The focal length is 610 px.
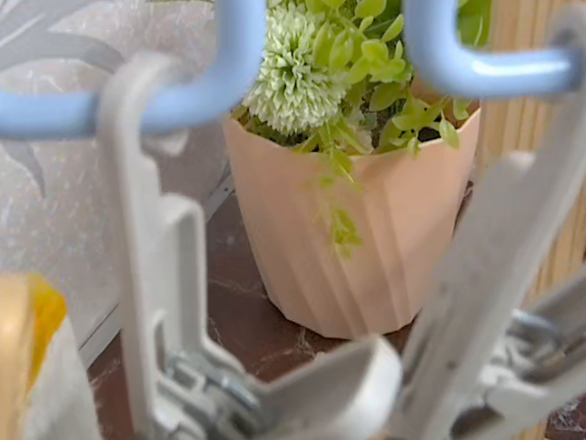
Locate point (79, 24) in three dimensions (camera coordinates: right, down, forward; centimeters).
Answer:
(-17.0, -14.6, 45.8)

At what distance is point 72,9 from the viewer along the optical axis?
0.446 m

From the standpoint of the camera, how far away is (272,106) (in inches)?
12.53

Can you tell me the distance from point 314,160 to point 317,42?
0.290 ft

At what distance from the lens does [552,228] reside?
0.089m

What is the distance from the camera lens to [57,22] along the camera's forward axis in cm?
43.6

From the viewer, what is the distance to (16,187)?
44.2 cm

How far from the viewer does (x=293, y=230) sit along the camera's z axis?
43.5 centimetres

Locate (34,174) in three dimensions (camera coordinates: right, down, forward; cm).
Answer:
(-19.8, -3.5, 45.4)

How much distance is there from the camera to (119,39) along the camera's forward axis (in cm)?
50.3

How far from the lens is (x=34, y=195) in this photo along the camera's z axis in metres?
0.460

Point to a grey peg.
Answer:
(236, 415)
